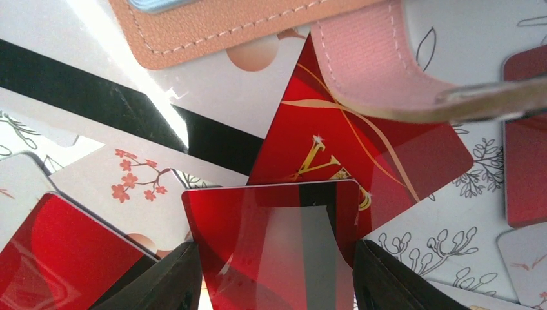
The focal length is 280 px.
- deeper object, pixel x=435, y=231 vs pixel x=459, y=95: pixel x=435, y=231
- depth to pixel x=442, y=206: 0.086 m
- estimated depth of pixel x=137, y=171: 0.084 m
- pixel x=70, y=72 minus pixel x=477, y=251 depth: -0.021 m
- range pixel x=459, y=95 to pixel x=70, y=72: 0.101 m
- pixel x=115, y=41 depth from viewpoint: 0.068 m
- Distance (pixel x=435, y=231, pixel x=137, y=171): 0.097 m
